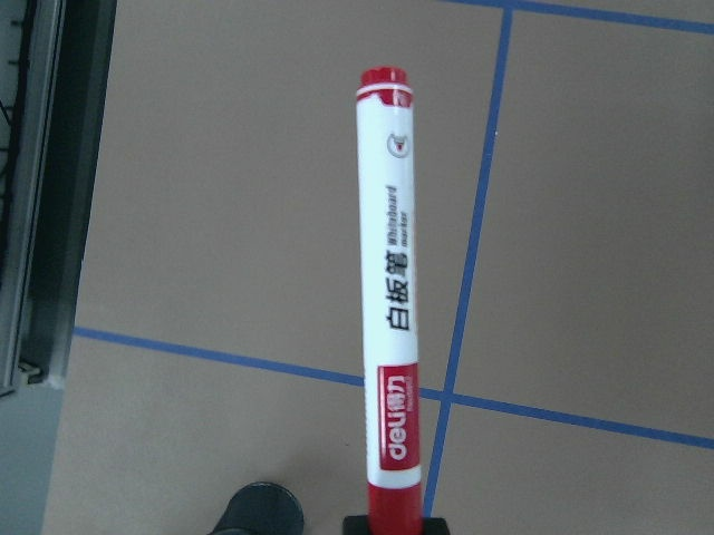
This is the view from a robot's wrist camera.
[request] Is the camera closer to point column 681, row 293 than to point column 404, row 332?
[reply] No
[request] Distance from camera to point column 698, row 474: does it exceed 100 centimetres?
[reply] No
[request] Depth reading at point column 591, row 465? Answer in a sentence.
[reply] From where the picture was taken, point column 591, row 465 is about 52.8 centimetres away.
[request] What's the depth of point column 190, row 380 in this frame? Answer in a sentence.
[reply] In camera coordinates, point column 190, row 380 has a depth of 53.5 centimetres.
